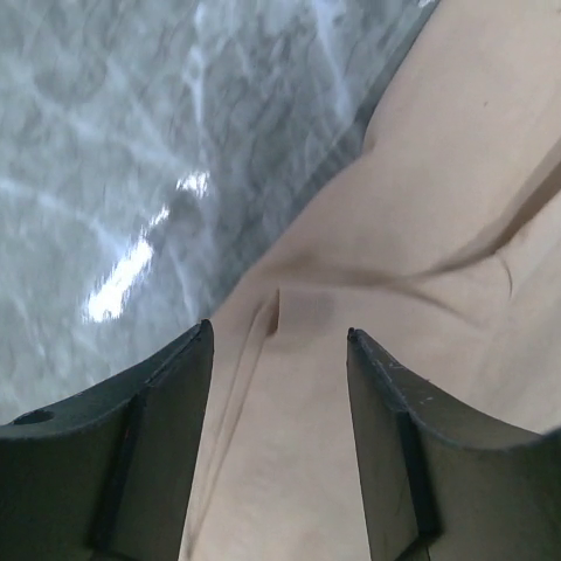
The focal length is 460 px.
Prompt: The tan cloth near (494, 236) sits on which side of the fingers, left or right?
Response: right

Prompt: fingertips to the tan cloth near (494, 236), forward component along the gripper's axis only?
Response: 2.6 in

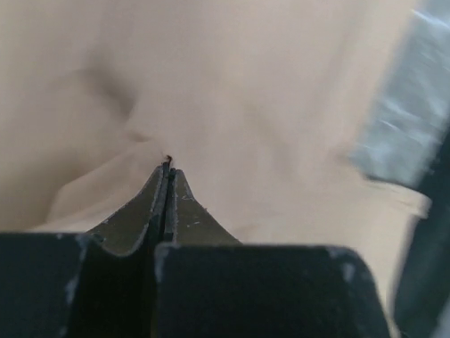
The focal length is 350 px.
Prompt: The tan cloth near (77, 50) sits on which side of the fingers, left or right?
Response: left

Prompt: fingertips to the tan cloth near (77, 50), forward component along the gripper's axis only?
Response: 3.1 in

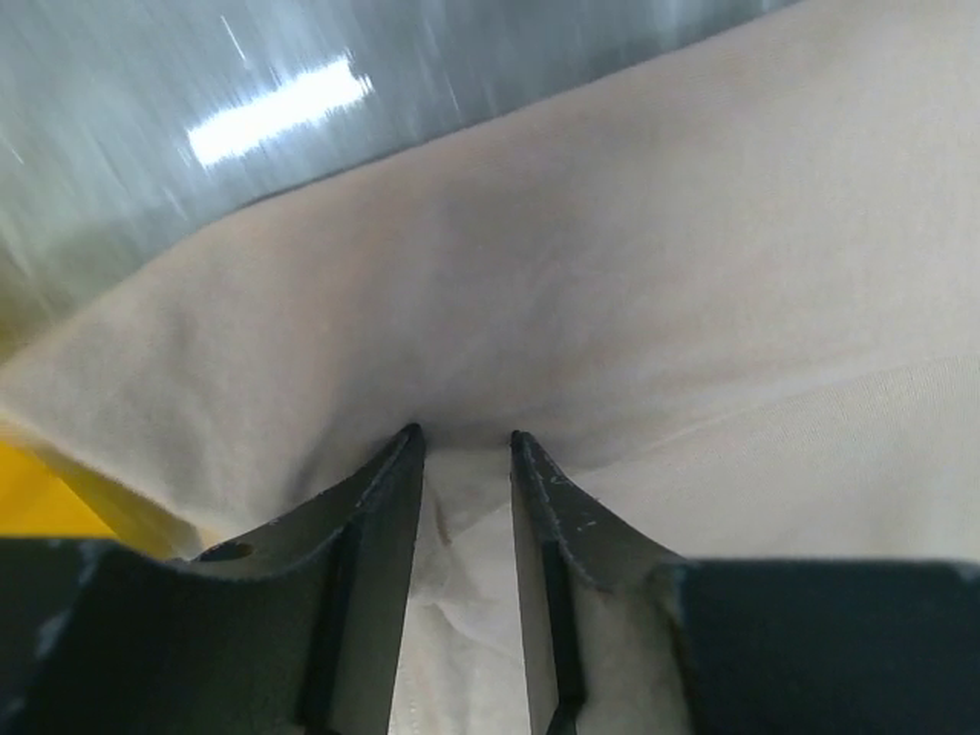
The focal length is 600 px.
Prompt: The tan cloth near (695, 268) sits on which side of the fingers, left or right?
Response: right

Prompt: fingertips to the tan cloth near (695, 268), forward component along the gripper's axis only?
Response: 1.0 in

